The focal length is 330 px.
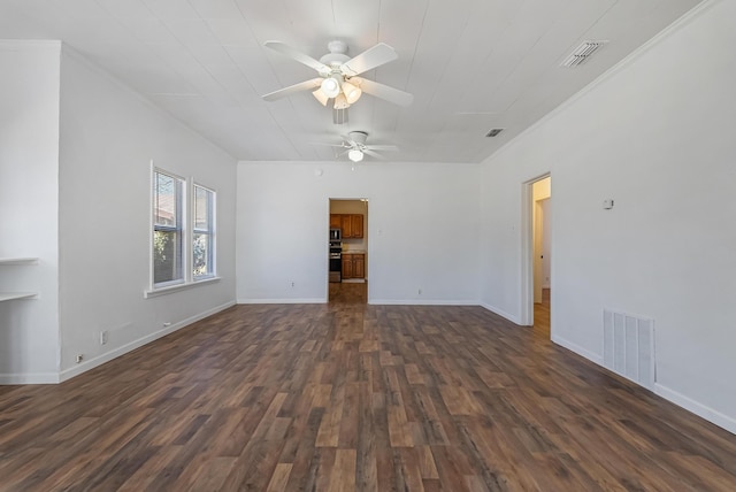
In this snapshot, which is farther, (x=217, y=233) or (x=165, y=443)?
(x=217, y=233)

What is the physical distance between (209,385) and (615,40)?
13.6 ft

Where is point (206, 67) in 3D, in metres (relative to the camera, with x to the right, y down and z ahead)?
(-1.46, -1.61, 2.98)

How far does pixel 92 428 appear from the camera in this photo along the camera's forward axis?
6.59 feet

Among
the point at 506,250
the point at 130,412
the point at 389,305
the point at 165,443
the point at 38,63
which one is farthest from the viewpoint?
the point at 389,305

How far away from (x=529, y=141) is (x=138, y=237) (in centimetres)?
501

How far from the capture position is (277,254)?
6.40m

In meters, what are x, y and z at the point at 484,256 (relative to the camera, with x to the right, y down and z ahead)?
(2.19, 0.21, 6.21)

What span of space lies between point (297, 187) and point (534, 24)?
482 cm

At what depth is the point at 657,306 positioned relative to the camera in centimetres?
255

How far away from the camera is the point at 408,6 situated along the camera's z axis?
2197 mm

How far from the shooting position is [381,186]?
643 cm

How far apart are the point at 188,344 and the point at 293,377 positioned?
1681mm

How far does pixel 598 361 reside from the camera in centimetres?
315

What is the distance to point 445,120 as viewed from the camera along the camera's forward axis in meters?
4.18

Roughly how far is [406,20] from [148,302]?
3857 millimetres

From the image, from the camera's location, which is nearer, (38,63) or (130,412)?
(130,412)

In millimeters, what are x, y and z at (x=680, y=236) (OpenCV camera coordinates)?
(2230, -70, 2359)

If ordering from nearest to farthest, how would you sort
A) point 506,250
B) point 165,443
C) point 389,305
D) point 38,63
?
point 165,443, point 38,63, point 506,250, point 389,305

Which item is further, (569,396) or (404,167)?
(404,167)

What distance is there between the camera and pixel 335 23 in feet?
7.75

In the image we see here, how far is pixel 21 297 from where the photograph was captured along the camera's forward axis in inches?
99.1

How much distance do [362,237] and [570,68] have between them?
821 cm
